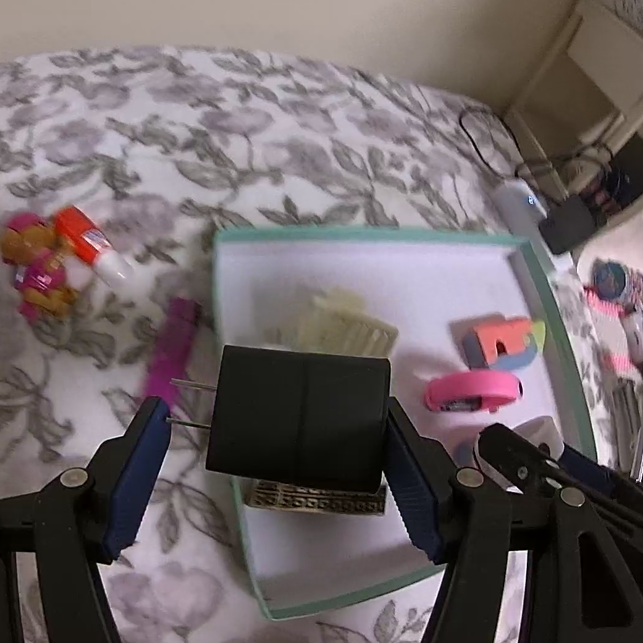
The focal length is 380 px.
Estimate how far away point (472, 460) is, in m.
0.206
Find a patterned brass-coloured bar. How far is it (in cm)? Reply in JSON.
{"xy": [319, 499], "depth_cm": 18.7}
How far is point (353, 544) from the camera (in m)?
0.192
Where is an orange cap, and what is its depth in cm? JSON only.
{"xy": [90, 246], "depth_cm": 22.6}
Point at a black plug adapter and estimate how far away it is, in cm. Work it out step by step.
Position in the image: (299, 417)
Edges: (213, 412), (386, 426)
Size in the image = √((386 - 213)² + (426 - 412)²) = 174 px
Physical size ≈ 4.9 cm
Depth = focal length · physical size / size in the image = 380 · 4.9 / 174 = 10.7 cm
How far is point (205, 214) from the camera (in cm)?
27.4
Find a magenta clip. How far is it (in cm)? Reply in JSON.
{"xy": [173, 357], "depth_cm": 21.8}
